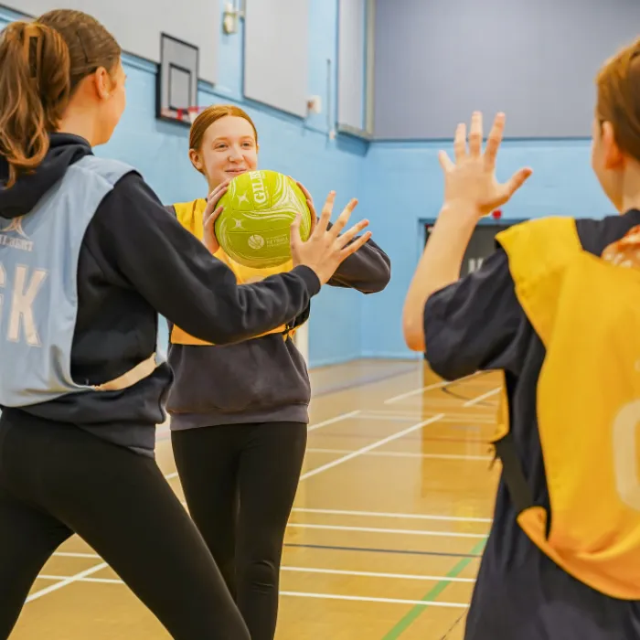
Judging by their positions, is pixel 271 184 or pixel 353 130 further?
pixel 353 130

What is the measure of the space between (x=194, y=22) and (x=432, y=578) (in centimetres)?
728

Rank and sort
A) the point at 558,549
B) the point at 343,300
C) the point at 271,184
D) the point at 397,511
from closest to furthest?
the point at 558,549 → the point at 271,184 → the point at 397,511 → the point at 343,300

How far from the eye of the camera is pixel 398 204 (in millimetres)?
15945

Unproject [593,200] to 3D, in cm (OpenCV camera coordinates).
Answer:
(385, -168, 1529)

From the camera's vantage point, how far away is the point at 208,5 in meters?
10.8

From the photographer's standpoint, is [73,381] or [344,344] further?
[344,344]

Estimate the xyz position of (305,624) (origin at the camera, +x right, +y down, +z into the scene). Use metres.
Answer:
(-0.05, 1.12, 3.97)

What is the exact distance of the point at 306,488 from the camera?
6488 millimetres

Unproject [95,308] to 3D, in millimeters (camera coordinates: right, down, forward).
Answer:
(-420, -21, 2031)

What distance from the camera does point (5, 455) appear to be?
205cm

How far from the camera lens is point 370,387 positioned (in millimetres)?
12102

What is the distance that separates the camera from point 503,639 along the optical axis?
153 centimetres

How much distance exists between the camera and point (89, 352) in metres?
2.02

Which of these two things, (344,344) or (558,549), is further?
(344,344)

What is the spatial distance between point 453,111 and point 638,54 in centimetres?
1458

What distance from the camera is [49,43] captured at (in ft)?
6.73

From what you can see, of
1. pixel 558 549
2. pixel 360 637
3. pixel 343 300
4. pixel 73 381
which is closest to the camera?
pixel 558 549

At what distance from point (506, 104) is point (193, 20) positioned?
21.3 ft

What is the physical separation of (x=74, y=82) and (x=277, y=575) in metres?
1.42

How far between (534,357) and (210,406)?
1.56 meters

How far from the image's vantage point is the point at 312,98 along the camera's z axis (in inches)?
543

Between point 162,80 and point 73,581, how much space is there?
6.19m
